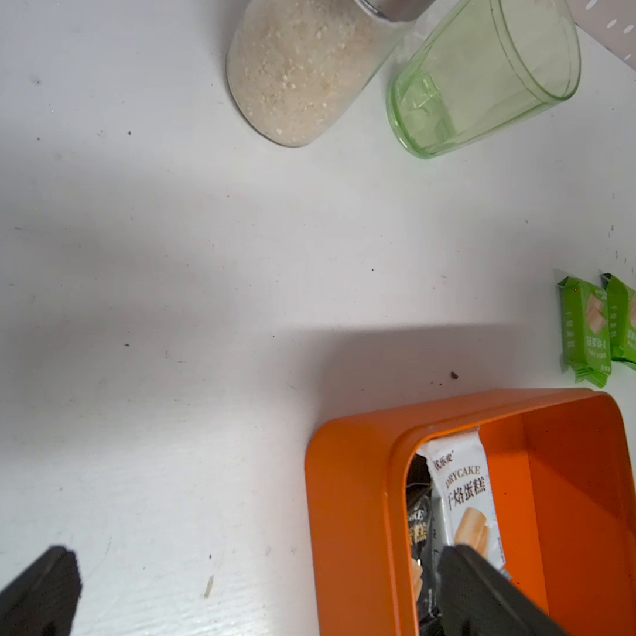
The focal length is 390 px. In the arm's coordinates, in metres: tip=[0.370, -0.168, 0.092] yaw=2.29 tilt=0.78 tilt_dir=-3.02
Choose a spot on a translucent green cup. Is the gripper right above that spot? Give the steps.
Translucent green cup: at (496, 63)
Spot straight below the gripper: (170, 497)
Error right in the picture ≈ 0.132 m
Error up in the picture ≈ 0.186 m
Picture right, in the arm's axes = (cos(yaw), sin(yaw)) = (cos(2.29), sin(2.29)) = (-0.659, 0.752)
Picture up, in the arm's axes = (-sin(yaw), cos(yaw)) = (-0.752, -0.659)
Move = error right × picture right + error up × picture up = 0.132 × (-0.659, 0.752) + 0.186 × (-0.752, -0.659) = (-0.227, -0.023) m
Target = tip + move = (0.370, -0.168) + (-0.227, -0.023) = (0.143, -0.191) m
Length of the move = √((-0.227)² + (-0.023)²) = 0.228 m
Lined up (within 0.02 m)? 0.228 ≥ 0.02, so no
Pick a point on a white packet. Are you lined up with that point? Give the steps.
White packet: at (457, 454)
Spot straight below the gripper: (170, 497)
Error right in the picture ≈ 0.134 m
Error up in the picture ≈ 0.012 m
Picture right, in the arm's axes = (cos(yaw), sin(yaw)) = (cos(2.29), sin(2.29)) = (-0.659, 0.752)
Picture up, in the arm's axes = (-sin(yaw), cos(yaw)) = (-0.752, -0.659)
Move = error right × picture right + error up × picture up = 0.134 × (-0.659, 0.752) + 0.012 × (-0.752, -0.659) = (-0.097, 0.093) m
Target = tip + move = (0.370, -0.168) + (-0.097, 0.093) = (0.273, -0.075) m
Length of the move = √((-0.097)² + 0.093²) = 0.134 m
Lined up (within 0.02 m)? 0.134 ≥ 0.02, so no
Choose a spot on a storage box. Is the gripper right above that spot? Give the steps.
Storage box: at (554, 439)
Spot straight below the gripper: (170, 497)
Error right in the picture ≈ 0.249 m
Error up in the picture ≈ 0.012 m
Picture right, in the arm's axes = (cos(yaw), sin(yaw)) = (cos(2.29), sin(2.29)) = (-0.659, 0.752)
Picture up, in the arm's axes = (-sin(yaw), cos(yaw)) = (-0.752, -0.659)
Move = error right × picture right + error up × picture up = 0.249 × (-0.659, 0.752) + 0.012 × (-0.752, -0.659) = (-0.173, 0.179) m
Target = tip + move = (0.370, -0.168) + (-0.173, 0.179) = (0.197, 0.011) m
Length of the move = √((-0.173)² + 0.179²) = 0.249 m
Lined up (within 0.02 m)? 0.249 ≥ 0.02, so no
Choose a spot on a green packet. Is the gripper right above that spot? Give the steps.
Green packet: at (625, 303)
Spot straight below the gripper: (170, 497)
Error right in the picture ≈ 0.398 m
Error up in the picture ≈ 0.116 m
Picture right, in the arm's axes = (cos(yaw), sin(yaw)) = (cos(2.29), sin(2.29)) = (-0.659, 0.752)
Picture up, in the arm's axes = (-sin(yaw), cos(yaw)) = (-0.752, -0.659)
Move = error right × picture right + error up × picture up = 0.398 × (-0.659, 0.752) + 0.116 × (-0.752, -0.659) = (-0.350, 0.223) m
Target = tip + move = (0.370, -0.168) + (-0.350, 0.223) = (0.020, 0.055) m
Length of the move = √((-0.350)² + 0.223²) = 0.415 m
Lined up (within 0.02 m)? 0.415 ≥ 0.02, so no
